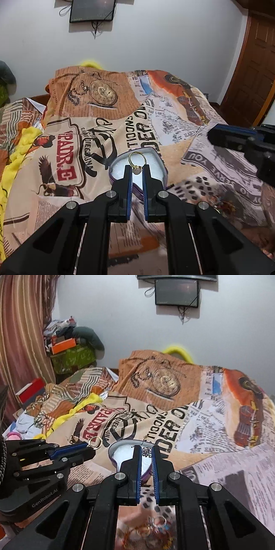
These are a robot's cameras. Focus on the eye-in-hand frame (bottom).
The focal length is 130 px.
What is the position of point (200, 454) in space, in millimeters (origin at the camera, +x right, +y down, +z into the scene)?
(130, 88, 251)

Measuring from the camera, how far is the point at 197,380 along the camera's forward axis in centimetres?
60.2

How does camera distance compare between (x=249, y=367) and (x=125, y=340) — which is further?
(x=125, y=340)

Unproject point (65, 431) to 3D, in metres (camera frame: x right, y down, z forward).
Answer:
(-0.217, 0.056, 0.363)

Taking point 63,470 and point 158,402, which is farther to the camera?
point 158,402

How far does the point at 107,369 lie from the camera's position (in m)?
0.95

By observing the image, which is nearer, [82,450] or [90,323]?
[82,450]

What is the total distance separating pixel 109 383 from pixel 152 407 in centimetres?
56.2

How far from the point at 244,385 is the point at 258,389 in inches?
3.43

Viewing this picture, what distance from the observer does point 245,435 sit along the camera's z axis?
0.991ft

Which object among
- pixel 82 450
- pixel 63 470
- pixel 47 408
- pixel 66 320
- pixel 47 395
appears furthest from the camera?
pixel 66 320

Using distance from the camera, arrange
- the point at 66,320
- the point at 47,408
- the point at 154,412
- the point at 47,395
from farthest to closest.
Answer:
the point at 66,320, the point at 47,395, the point at 47,408, the point at 154,412

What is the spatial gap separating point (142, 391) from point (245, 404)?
42.7 cm

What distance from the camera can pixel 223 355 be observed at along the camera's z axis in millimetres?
1028

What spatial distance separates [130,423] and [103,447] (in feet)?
0.32

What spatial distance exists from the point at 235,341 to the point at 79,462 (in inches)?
55.89

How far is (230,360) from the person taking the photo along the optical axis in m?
1.02

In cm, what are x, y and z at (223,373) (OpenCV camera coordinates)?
(45.4, -21.4, 58.8)

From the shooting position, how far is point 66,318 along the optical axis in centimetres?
141.8

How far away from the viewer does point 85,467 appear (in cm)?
26.9

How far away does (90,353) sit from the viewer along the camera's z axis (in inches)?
60.61

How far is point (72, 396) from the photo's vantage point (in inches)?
34.62

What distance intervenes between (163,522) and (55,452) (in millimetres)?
177
